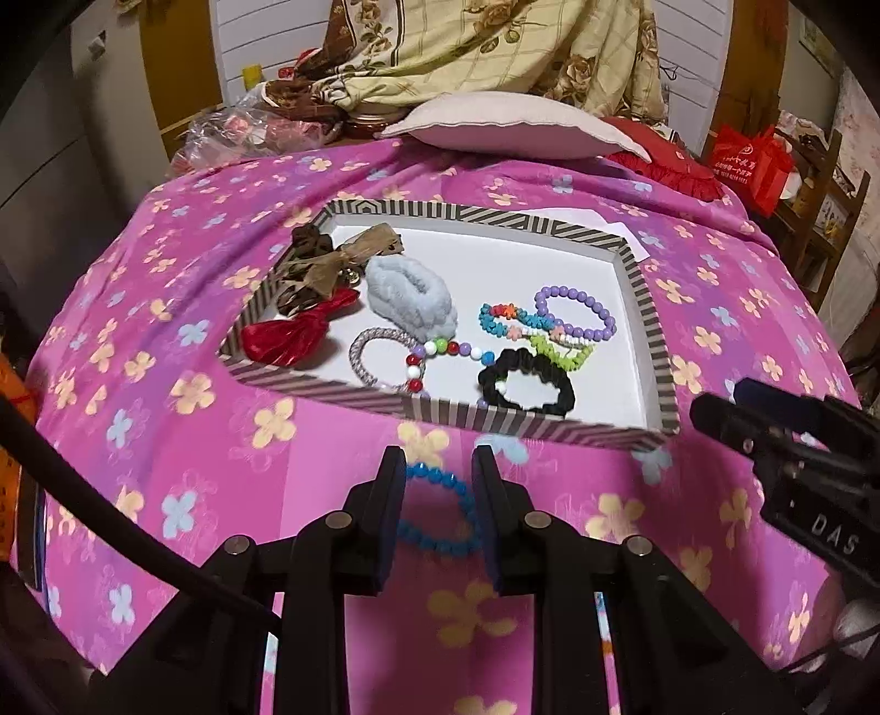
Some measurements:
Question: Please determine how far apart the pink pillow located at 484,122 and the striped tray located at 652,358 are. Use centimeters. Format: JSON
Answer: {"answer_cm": 38.4}

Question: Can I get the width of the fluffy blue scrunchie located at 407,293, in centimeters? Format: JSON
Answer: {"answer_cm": 4.8}

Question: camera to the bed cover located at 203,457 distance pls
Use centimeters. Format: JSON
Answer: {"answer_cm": 20.2}

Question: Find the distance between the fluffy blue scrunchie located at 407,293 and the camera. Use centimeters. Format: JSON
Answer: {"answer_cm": 23.0}

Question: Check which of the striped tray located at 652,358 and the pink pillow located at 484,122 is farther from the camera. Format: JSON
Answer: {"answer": "pink pillow"}

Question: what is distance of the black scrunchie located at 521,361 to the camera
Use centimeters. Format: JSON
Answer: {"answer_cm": 23.9}

